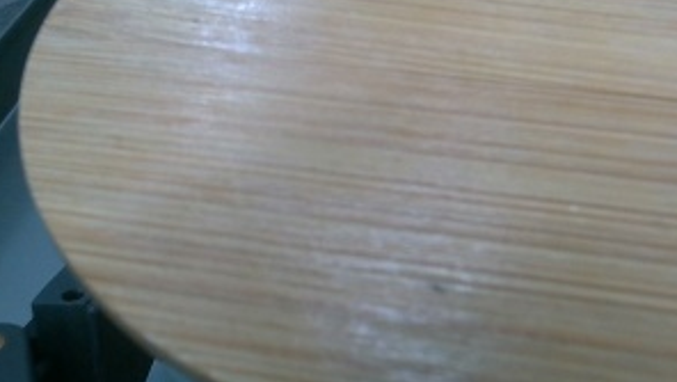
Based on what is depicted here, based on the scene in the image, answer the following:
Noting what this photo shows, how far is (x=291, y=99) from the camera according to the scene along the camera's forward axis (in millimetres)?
62

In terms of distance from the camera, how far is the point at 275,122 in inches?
2.36

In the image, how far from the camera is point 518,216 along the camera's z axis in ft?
0.185

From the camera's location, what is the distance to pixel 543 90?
6.6 centimetres

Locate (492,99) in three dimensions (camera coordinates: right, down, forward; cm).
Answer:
(1.9, -1.1, 6.5)

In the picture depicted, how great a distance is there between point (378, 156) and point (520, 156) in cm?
1.7

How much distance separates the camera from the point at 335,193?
5.6 centimetres

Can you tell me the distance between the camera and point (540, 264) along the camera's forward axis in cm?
5.4

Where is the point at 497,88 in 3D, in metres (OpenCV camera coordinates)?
(0.020, -0.013, 0.066)

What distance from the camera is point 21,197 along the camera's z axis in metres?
0.200

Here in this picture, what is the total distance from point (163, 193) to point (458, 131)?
0.035 metres

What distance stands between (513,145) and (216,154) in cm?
3.5

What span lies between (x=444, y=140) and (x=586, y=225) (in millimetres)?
18

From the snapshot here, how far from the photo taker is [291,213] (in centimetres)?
5.4

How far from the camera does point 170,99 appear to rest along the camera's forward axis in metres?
0.061

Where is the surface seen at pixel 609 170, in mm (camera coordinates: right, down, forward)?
(31, -2, 61)

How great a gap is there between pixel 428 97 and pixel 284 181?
0.022 metres
